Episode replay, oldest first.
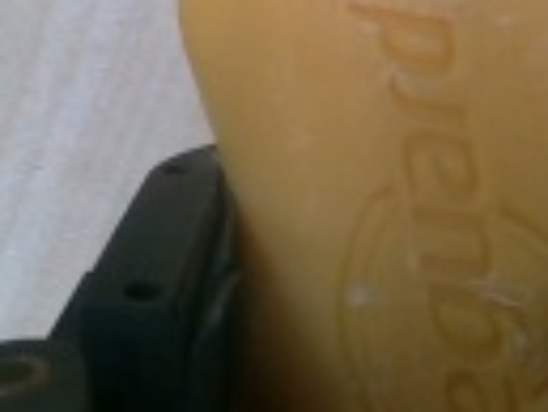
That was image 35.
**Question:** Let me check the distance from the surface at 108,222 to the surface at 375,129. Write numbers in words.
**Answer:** Eighty-nine millimetres.

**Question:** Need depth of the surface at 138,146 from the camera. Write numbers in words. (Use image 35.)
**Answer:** One hundred fifty-four millimetres.

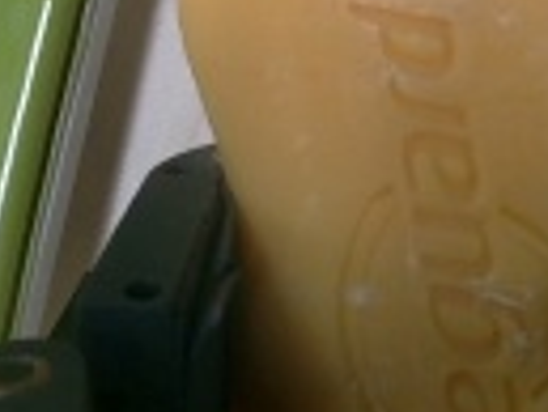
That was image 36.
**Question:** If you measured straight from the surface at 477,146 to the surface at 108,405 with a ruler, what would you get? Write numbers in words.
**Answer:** Thirty-five millimetres.

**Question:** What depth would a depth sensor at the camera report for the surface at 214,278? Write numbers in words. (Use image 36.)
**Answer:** Eighty-one millimetres.

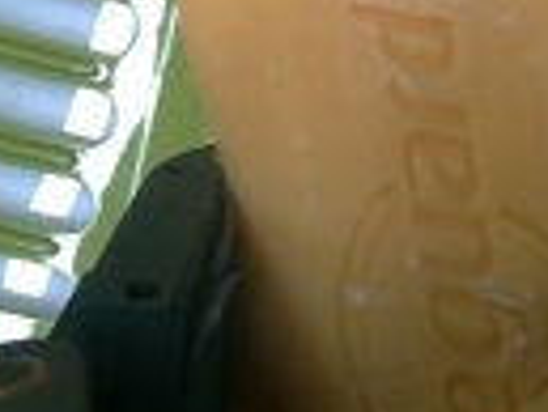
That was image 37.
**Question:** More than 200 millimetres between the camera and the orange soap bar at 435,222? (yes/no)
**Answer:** No.

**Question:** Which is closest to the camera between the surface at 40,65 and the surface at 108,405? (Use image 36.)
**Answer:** The surface at 108,405.

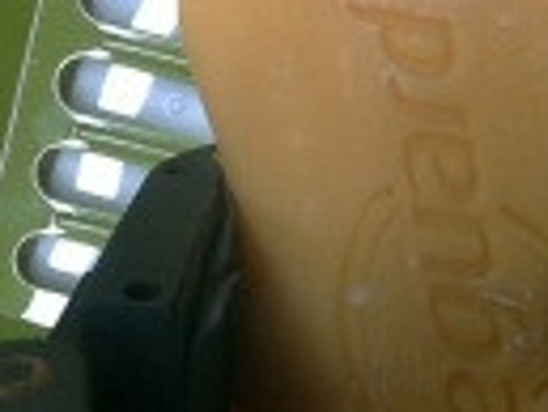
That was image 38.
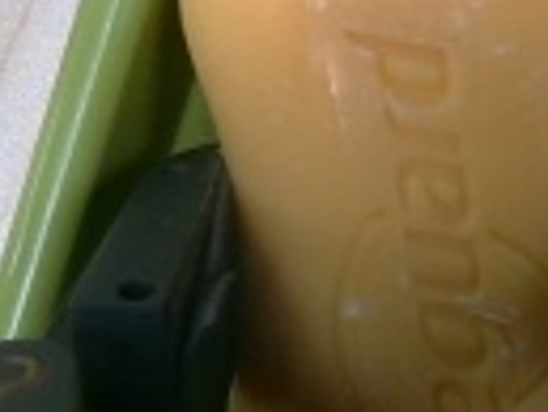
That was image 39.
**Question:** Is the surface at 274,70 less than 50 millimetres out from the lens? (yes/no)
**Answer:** No.

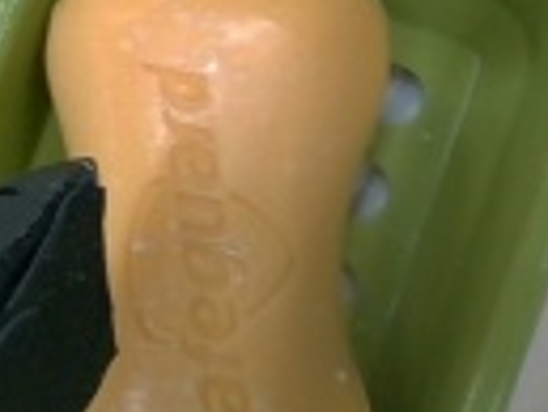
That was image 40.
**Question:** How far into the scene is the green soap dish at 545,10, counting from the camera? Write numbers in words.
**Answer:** One hundred forty millimetres.

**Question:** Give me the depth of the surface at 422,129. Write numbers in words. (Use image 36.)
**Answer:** Seventy-three millimetres.

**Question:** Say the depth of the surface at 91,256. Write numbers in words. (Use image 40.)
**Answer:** Ninety-three millimetres.

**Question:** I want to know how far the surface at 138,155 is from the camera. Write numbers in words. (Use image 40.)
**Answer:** One hundred twenty-seven millimetres.

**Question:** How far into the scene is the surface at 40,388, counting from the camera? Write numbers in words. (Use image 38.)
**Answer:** Sixty-eight millimetres.

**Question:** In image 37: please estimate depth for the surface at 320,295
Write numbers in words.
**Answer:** Eighty-one millimetres.

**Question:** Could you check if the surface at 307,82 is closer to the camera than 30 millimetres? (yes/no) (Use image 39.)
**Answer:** No.

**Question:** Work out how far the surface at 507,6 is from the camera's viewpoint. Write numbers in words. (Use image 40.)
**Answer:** One hundred fifty millimetres.

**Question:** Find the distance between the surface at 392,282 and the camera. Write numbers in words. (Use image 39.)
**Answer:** Seventy-seven millimetres.

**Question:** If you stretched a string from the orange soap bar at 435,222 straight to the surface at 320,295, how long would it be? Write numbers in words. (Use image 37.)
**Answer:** Twelve millimetres.

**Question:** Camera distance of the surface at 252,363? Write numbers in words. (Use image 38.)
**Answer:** Eighty-five millimetres.

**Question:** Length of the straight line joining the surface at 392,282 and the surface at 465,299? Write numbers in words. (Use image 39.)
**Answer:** Six millimetres.

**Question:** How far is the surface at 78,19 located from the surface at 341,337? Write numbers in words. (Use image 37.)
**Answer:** One hundred sixteen millimetres.

